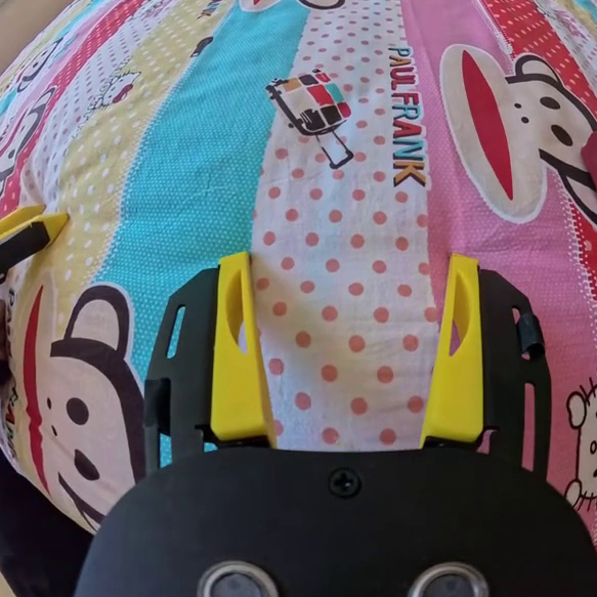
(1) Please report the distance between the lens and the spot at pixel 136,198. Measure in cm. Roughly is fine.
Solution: 17 cm or so.
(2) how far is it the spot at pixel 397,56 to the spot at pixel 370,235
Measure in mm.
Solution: roughly 170 mm
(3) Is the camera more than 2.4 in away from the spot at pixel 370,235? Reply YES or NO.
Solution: YES
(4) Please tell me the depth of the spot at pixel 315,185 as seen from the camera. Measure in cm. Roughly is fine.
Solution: About 15 cm.
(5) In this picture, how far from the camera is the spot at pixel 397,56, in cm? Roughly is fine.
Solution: Its depth is about 17 cm.
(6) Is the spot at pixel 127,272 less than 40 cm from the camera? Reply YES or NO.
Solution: YES
